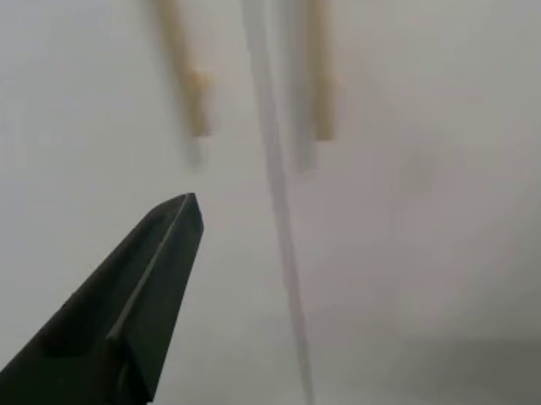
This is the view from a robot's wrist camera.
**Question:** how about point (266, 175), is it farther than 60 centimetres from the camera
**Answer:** nope

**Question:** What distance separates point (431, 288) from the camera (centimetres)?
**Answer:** 41.1

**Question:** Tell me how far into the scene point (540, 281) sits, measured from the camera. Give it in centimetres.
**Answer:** 38.3

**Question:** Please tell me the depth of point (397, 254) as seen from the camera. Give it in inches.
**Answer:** 15.3

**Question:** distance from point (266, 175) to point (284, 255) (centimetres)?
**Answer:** 8.6

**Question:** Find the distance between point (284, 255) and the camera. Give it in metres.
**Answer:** 0.412

